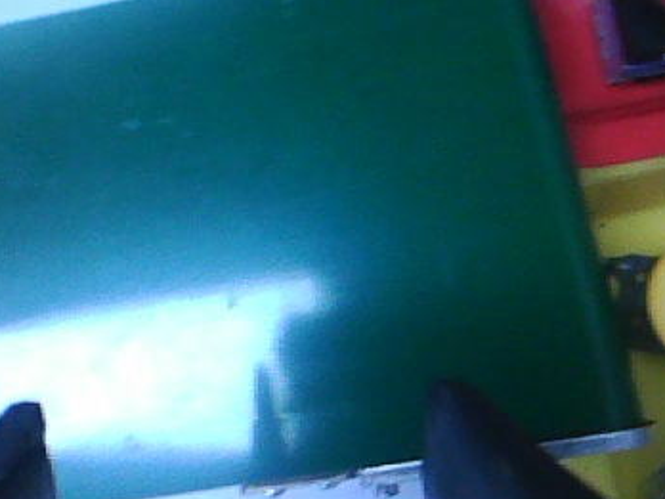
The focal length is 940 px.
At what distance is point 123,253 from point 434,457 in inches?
6.82

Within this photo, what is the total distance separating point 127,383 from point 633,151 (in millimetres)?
172

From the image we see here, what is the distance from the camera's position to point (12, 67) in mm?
272

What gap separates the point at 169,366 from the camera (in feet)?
0.87

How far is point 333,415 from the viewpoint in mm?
262

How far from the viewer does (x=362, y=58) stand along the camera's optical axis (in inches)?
10.69

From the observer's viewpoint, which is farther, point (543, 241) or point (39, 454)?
point (543, 241)

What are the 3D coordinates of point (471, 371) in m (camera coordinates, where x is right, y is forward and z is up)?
(0.037, 0.263, -0.033)

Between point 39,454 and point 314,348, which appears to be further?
point 314,348

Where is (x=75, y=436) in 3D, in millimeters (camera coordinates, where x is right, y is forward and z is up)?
(-72, 262, -53)

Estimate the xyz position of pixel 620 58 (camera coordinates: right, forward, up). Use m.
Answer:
(0.093, 0.318, 0.063)

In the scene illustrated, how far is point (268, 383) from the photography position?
0.865 ft

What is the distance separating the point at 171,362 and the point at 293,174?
0.209 feet

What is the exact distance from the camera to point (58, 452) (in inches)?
10.32

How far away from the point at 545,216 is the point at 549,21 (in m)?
0.10

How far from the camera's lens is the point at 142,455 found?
0.26 meters

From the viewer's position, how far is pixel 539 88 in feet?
0.89

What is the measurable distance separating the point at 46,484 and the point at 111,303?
0.16 metres

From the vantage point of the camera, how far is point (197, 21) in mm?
273

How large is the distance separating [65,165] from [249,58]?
0.06 m

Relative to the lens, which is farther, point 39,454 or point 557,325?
point 557,325
